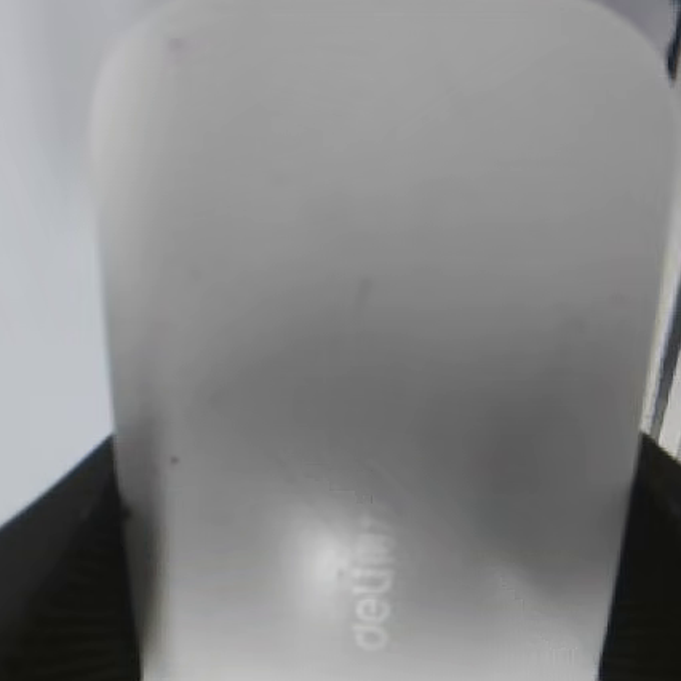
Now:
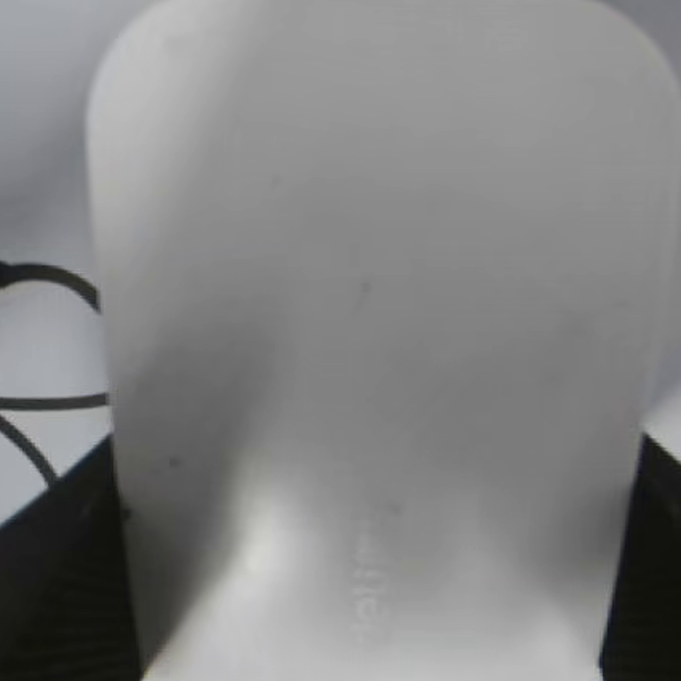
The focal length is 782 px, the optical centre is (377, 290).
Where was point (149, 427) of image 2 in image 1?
moved
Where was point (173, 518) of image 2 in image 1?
moved
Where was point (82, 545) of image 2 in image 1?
on the gripper
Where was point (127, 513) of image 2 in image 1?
on the gripper
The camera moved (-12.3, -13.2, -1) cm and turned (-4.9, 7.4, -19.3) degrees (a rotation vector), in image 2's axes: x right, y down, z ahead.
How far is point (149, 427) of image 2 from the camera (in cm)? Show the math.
Same point in image 1: it moved, so can't triangulate
Depth by eye ≈ 8.8 cm
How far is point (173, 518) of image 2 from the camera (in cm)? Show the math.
Same point in image 1: it moved, so can't triangulate
Depth by eye ≈ 9.2 cm
